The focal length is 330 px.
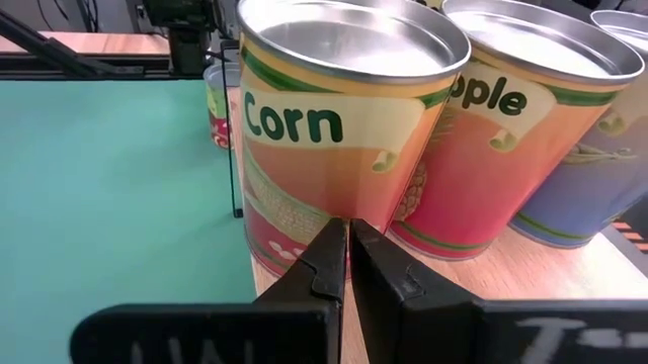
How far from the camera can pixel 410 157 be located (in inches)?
4.00

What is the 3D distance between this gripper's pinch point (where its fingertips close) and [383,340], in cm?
4.4

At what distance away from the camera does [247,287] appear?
0.284 m

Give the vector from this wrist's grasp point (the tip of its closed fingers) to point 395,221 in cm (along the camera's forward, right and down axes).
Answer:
(4.9, 2.5, 0.2)

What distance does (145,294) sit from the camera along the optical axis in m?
0.268

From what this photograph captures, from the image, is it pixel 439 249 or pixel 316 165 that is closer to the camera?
pixel 316 165

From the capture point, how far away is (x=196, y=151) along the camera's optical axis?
39.2 cm

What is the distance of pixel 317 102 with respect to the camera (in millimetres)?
81

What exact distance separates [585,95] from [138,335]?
0.122 m

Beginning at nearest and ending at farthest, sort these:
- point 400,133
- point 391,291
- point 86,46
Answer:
1. point 391,291
2. point 400,133
3. point 86,46

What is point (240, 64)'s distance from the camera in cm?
9.4

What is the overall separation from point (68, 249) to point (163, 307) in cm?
32.6

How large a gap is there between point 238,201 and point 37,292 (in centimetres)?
17.6

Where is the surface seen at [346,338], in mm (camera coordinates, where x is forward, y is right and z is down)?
(127, 10, 62)

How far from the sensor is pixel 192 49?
456mm

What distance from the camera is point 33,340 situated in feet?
0.772

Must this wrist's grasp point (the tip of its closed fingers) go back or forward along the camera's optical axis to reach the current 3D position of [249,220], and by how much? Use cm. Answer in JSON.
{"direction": "forward", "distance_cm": 2.7}

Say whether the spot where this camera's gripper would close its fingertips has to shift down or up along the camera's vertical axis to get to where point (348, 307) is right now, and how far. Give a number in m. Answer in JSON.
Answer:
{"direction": "down", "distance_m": 0.034}

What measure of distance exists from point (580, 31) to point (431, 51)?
0.228ft

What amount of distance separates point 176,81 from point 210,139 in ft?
0.463

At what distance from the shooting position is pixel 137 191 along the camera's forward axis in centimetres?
33.9

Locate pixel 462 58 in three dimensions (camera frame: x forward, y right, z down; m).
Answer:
(0.093, 0.040, -0.034)

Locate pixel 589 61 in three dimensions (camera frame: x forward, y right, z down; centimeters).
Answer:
(11.5, 9.5, -4.2)

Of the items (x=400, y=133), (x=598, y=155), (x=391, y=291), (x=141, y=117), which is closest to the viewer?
(x=391, y=291)

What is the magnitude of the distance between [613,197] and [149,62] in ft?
1.836

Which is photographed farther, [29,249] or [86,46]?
[86,46]

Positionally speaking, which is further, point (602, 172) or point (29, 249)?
point (29, 249)
